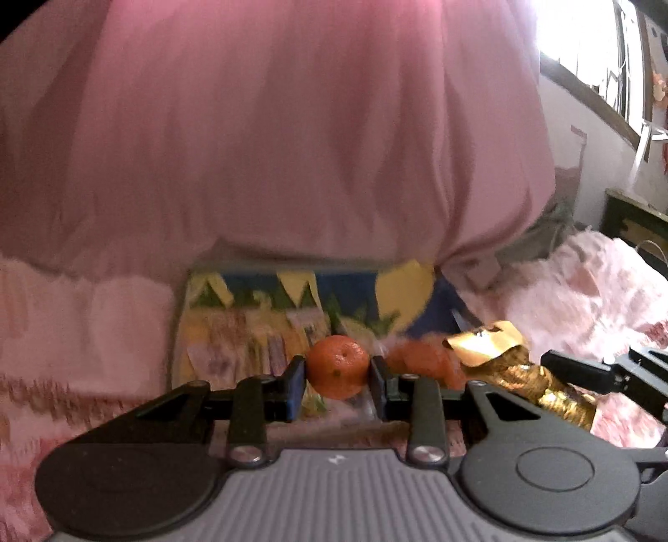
1. Report the point-to-point distance between the point at (279, 48) and the point at (335, 374).
[A] 81.8 centimeters [B] 51.1 centimeters
[B] 51.1 centimeters
2. Which is closer: the point at (292, 327), the point at (236, 336)?
[A] the point at (292, 327) [B] the point at (236, 336)
[B] the point at (236, 336)
3. please estimate depth for the point at (277, 256)
[A] 87.2 centimeters [B] 332.9 centimeters [C] 44.6 centimeters [D] 170.4 centimeters
[C] 44.6 centimeters
4. whats closer to the camera the point at (160, 126) or the point at (335, 374)
[A] the point at (160, 126) [B] the point at (335, 374)
[B] the point at (335, 374)
